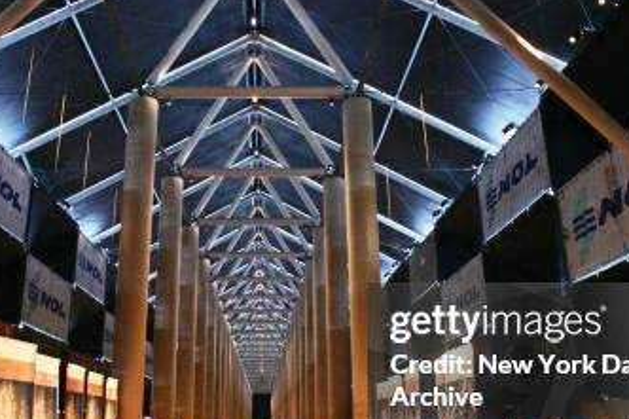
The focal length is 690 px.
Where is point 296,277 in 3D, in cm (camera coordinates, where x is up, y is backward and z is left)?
(-558, -5599, 152)

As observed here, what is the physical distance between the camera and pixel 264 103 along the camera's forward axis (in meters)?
31.4

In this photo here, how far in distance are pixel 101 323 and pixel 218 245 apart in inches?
574

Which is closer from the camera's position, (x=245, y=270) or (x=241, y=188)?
(x=241, y=188)

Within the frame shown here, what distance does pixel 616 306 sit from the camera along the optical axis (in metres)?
18.5

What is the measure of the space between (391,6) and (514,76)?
4.15m

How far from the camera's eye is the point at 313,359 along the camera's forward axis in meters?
41.4

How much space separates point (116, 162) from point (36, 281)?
19.6ft

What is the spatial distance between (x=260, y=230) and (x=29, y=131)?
28210 mm

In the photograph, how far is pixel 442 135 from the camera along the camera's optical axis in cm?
2565

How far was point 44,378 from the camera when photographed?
33.4 ft

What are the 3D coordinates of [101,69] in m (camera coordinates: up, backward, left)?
(4.66, -22.51, 7.09)

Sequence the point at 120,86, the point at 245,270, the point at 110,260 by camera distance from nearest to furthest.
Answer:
1. the point at 120,86
2. the point at 110,260
3. the point at 245,270

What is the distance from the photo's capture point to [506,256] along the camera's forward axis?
2468 centimetres

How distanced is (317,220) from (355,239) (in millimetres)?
18297

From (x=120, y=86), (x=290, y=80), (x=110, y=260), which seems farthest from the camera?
(x=110, y=260)

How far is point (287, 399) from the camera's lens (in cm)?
6327

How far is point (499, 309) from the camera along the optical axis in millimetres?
25989

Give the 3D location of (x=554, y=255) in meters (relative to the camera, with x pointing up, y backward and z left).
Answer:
(-1.55, -23.86, -8.04)

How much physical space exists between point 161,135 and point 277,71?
554cm

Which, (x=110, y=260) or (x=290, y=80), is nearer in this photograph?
(x=290, y=80)

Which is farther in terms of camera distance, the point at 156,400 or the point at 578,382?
the point at 156,400

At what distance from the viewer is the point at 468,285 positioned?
88.6 ft
